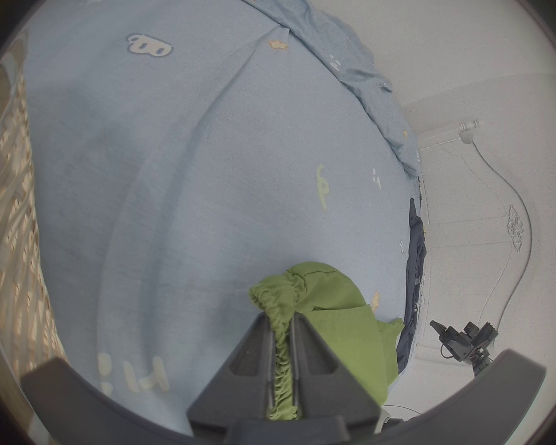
Seen from the camera, pixel (269, 167) lies at a depth of fourteen centimetres.
Pixel (400, 227) appears at a camera distance of thirty-nine centimetres.
From the lens, pixel (316, 184) is about seventeen centimetres away.
Seen from the camera, pixel (331, 239) lies at a depth of eighteen centimetres.
The picture puts pixel (390, 121) at a depth of forty centimetres.
The estimated distance from pixel (331, 239) to pixel (214, 115) is seventeen centimetres.
Of pixel (179, 334) and pixel (214, 115), the camera is farther from pixel (214, 115).
